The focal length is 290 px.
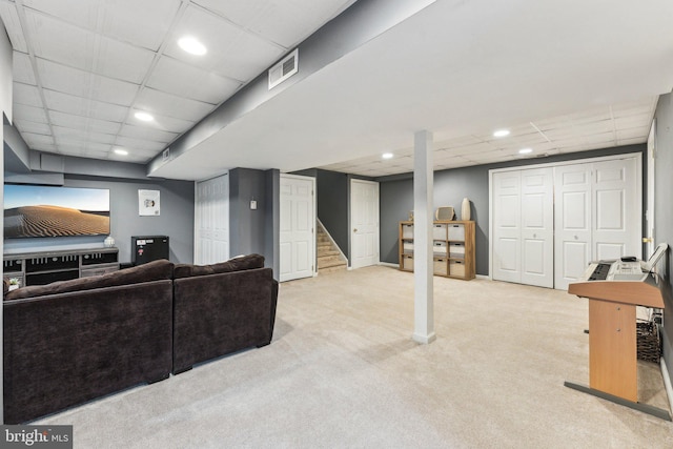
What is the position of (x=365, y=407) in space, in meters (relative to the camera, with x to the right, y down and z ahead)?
(0.19, 1.22, 1.94)

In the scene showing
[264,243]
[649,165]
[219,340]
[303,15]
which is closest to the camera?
[303,15]

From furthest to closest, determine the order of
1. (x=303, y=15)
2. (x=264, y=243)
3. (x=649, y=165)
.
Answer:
(x=264, y=243)
(x=649, y=165)
(x=303, y=15)

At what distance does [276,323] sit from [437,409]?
82.3 inches

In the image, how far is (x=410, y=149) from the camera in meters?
4.55

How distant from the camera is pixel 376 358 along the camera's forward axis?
8.59ft

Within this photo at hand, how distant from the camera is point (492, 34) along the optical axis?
4.60ft

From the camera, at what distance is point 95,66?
7.17 feet

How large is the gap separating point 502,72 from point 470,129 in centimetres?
124

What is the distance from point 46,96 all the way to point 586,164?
706 cm

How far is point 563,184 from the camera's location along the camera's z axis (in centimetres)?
496

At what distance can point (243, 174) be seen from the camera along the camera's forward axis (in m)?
5.16

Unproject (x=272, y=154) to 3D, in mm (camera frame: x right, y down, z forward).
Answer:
(-892, -987, 4066)

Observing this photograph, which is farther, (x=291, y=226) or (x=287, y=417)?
(x=291, y=226)

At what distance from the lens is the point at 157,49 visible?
6.43 feet

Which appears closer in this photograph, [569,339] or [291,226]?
[569,339]

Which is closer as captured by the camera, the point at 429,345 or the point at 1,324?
the point at 1,324

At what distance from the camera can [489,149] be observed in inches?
183

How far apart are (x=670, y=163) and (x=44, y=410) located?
14.8 feet

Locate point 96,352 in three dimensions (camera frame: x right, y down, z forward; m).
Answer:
(-1.65, 0.88, 2.00)

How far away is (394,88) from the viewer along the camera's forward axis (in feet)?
6.60

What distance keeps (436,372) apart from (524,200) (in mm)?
4363

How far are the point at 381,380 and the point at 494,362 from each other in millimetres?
1076
